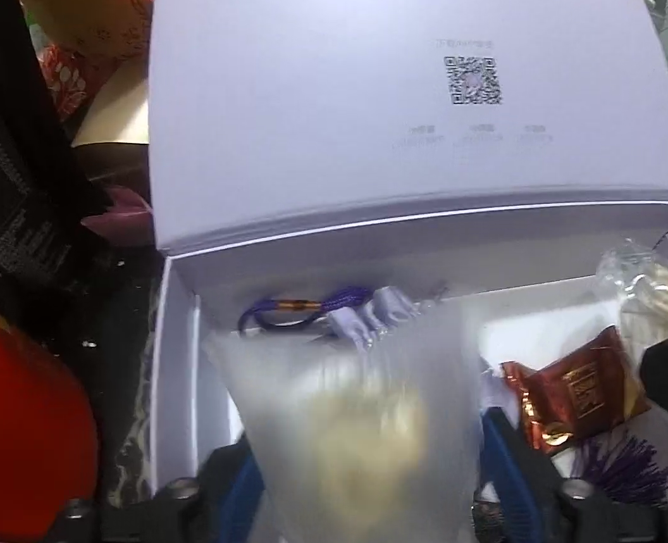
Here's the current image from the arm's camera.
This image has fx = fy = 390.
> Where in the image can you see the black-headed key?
I can't see the black-headed key here.
